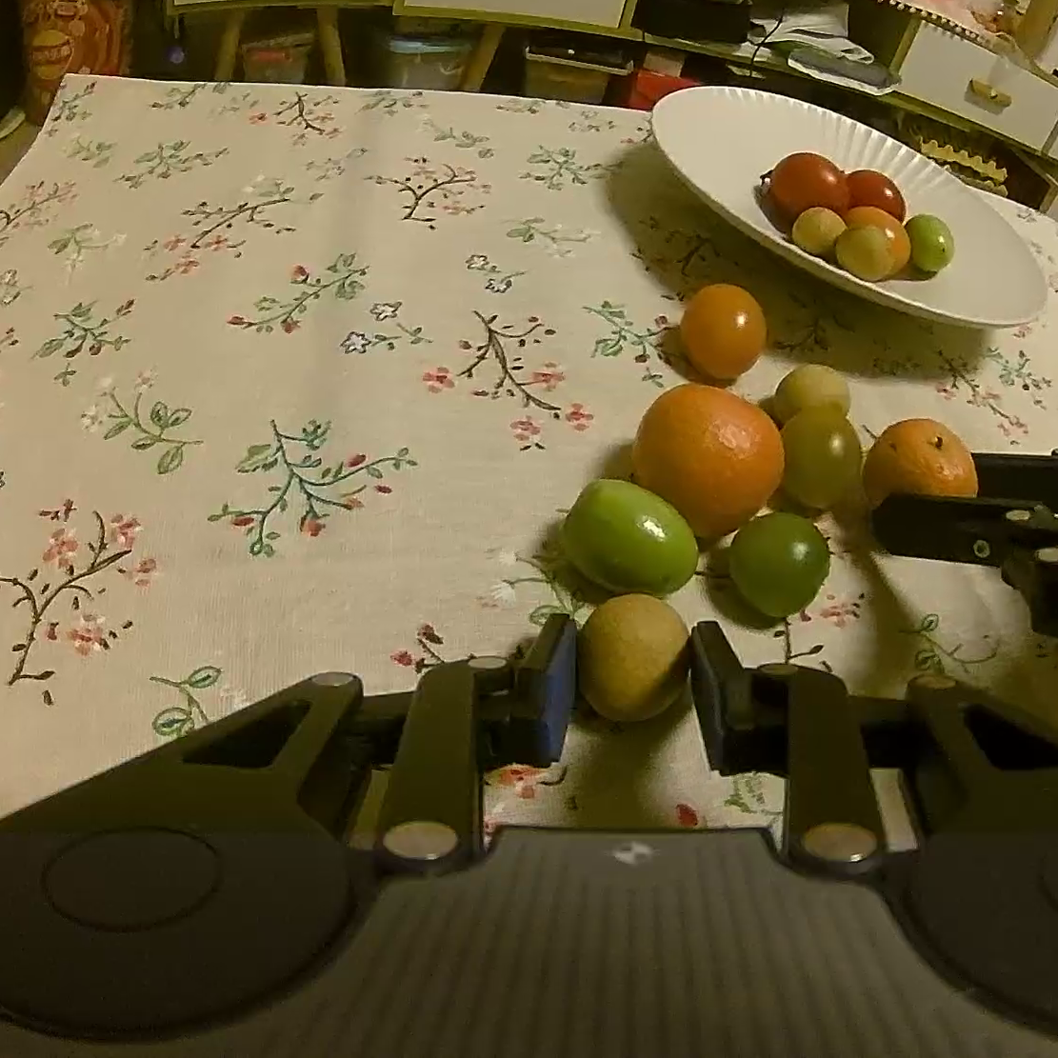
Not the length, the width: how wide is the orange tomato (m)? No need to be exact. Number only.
0.03
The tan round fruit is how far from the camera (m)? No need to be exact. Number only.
0.14
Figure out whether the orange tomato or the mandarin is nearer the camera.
mandarin
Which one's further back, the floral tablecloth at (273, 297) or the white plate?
white plate
